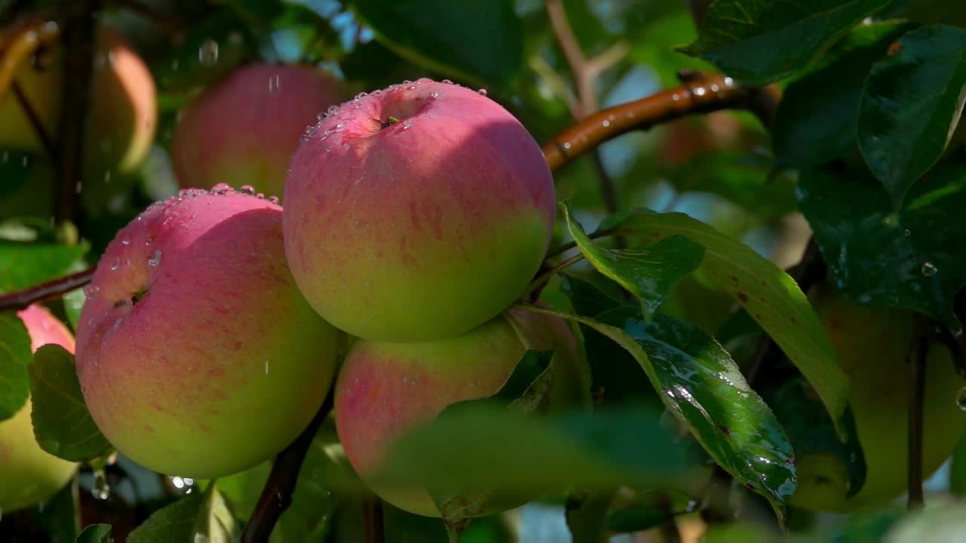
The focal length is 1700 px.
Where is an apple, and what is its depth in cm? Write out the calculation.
Location: (202, 336)
Edge pixels: (196, 191), (205, 475)
Size in the image = √((205 - 196)² + (475 - 191)²) = 284 px
Real size ≈ 8.3 cm
Depth = focal length × real size / size in the image = 1700 × 8.3 / 284 = 49.7 cm
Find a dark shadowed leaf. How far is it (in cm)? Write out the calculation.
Location: (755, 295)
Edge pixels: (633, 210), (847, 378)
Size in the image = √((847 - 633)² + (378 - 210)²) = 272 px
Real size ≈ 7.9 cm
Depth = focal length × real size / size in the image = 1700 × 7.9 / 272 = 49.4 cm
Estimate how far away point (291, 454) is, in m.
0.516
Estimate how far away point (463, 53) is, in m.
0.675
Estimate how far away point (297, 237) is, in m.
0.472
